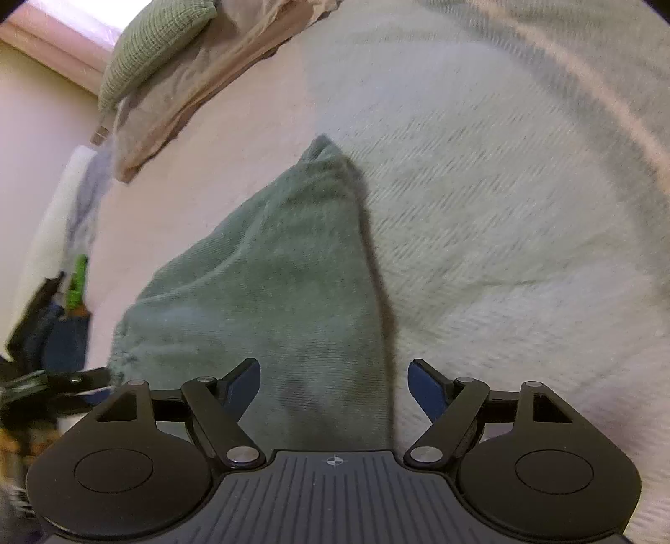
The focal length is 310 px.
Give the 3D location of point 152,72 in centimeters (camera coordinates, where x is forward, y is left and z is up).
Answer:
(47.2, 42.0, 50.2)

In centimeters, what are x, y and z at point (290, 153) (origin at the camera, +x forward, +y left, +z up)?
(29.2, 4.9, 14.4)

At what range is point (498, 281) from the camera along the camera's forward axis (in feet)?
0.48

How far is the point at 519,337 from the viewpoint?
132 mm

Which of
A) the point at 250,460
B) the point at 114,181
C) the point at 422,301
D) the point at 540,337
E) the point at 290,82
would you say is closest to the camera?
the point at 250,460

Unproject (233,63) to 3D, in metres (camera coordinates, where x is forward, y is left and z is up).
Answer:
(0.461, 0.206, 0.455)

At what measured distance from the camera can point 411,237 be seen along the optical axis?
182mm

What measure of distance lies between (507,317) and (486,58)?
0.23 m

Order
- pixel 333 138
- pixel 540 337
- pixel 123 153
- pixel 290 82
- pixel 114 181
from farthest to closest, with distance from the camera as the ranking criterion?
pixel 114 181, pixel 123 153, pixel 290 82, pixel 333 138, pixel 540 337

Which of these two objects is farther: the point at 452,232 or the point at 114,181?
the point at 114,181

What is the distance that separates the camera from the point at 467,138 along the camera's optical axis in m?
0.18

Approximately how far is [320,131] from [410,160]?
0.395 ft

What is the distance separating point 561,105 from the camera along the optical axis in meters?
0.15

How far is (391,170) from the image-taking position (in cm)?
21.0

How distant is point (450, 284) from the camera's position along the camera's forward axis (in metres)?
0.16

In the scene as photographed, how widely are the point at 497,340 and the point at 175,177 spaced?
0.54m

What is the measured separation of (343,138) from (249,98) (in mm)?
269

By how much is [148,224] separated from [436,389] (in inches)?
21.91

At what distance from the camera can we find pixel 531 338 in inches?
5.07

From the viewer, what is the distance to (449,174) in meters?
0.18

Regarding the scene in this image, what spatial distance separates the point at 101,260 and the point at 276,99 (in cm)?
61.1

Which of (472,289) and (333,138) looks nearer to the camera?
(472,289)

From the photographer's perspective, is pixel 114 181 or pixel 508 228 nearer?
pixel 508 228
